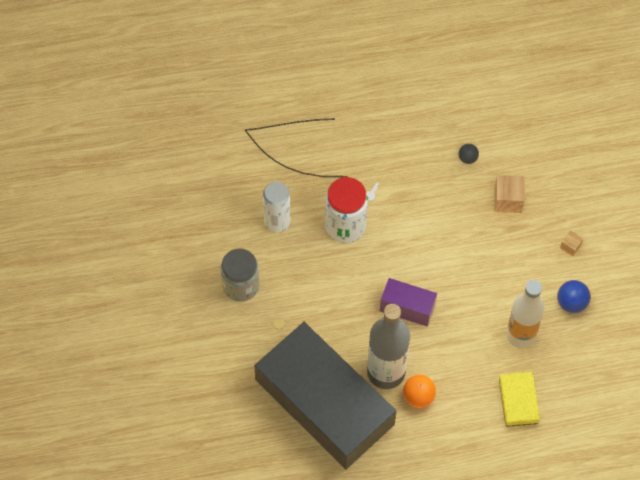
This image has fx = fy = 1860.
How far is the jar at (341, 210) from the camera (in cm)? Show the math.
Real size ≈ 8.1 cm
Opposite edges: (325, 210), (366, 210)
Apparent size = 366 - 325 = 41 px
Depth = focal length · real size / apparent size = 1860 · 8.1 / 41 = 367.5 cm
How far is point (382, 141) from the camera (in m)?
3.862
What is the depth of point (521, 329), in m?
3.585
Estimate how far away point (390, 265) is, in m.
3.742
